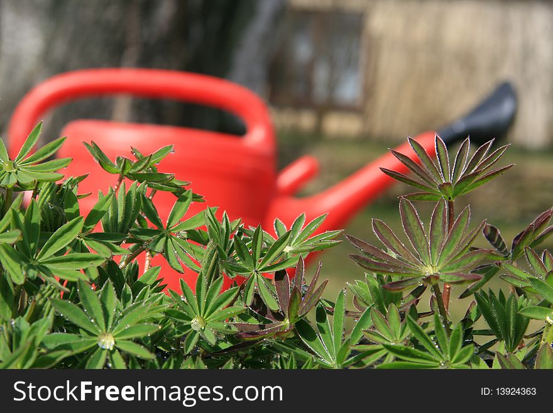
The vector from the watering can spout at column 377, row 180 to the leaf stem at column 448, row 231 has a length of 29.5 inches.
Between the purple-tinged leaf at column 375, row 252 and the red watering can, the one that comes first in depth is the purple-tinged leaf.
Ranking the watering can handle and the palmate leaf at column 424, row 251 by depth, the farther comes out as the watering can handle.
Of the watering can spout at column 377, row 180 and the point at column 253, row 313, the shallower in depth is the point at column 253, row 313.
Of the point at column 500, row 110 and the point at column 86, row 339, the one with the larger depth is the point at column 500, row 110.
In this image, the depth of the leaf stem at column 448, row 231 is roughly 19.3 inches.
